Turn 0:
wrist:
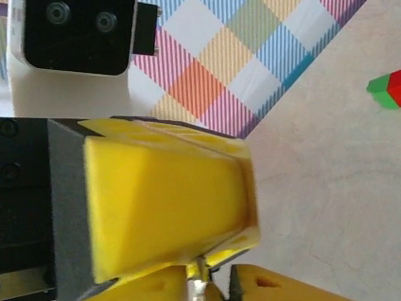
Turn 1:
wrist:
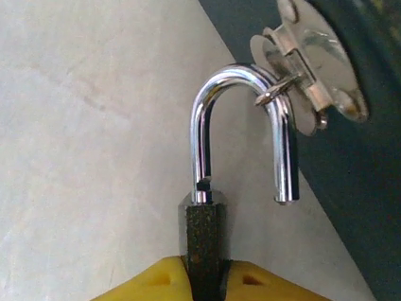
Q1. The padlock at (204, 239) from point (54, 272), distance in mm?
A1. 58

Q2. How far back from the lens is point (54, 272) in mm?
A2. 114

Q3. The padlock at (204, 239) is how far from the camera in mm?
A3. 83

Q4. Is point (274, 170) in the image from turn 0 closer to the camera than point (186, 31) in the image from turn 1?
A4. no

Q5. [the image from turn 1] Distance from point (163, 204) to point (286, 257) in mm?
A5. 41

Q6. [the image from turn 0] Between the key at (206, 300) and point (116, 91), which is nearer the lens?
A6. key at (206, 300)

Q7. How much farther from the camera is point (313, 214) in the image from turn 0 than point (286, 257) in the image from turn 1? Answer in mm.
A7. 334

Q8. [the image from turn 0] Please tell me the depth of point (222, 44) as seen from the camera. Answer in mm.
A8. 737

